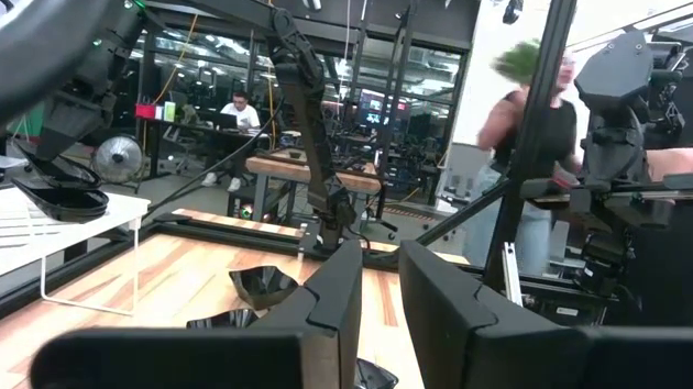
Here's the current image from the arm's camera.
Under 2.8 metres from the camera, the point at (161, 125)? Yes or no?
no

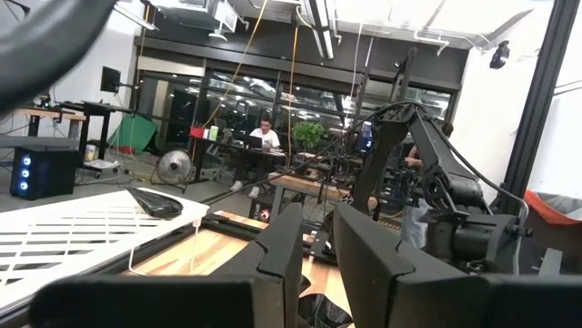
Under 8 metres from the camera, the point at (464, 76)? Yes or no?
yes

